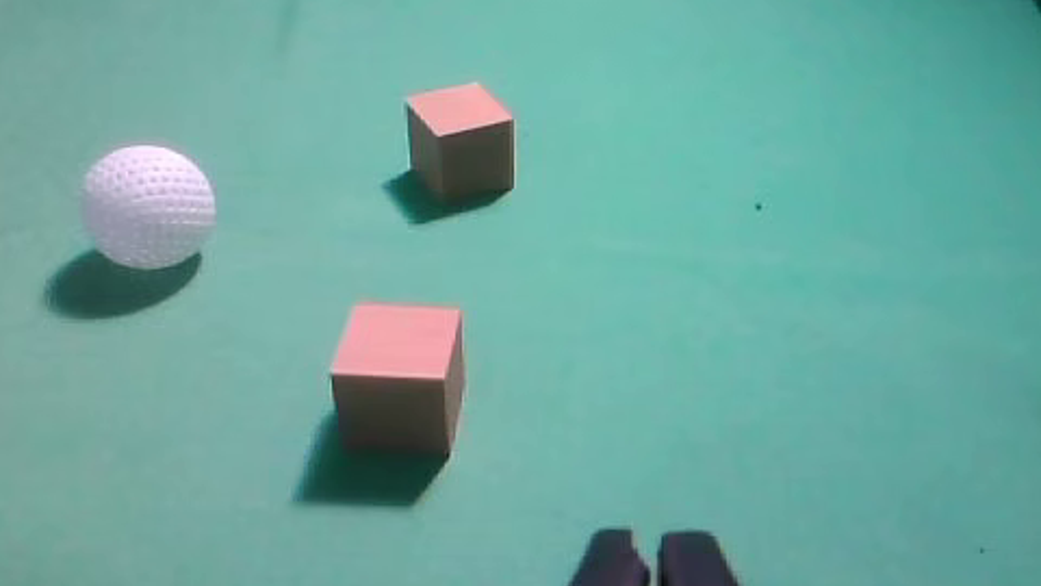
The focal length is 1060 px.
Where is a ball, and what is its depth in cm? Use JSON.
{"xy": [148, 202], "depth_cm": 32.9}
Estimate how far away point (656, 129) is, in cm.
43.4
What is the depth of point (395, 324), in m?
0.285
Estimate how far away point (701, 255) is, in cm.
36.7
